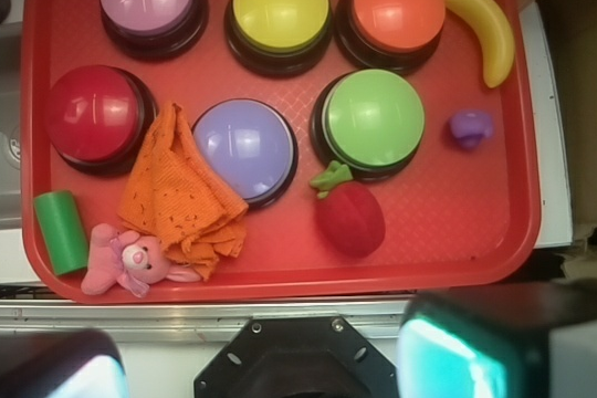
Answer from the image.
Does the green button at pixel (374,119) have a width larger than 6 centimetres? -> Yes.
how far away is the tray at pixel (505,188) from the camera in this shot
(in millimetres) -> Approximately 293 millimetres.
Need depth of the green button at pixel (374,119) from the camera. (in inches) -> Approximately 10.1 inches.
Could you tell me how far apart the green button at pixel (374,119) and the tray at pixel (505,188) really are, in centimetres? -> Approximately 13.5 centimetres.
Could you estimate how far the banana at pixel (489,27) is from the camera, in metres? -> Approximately 0.273 metres.
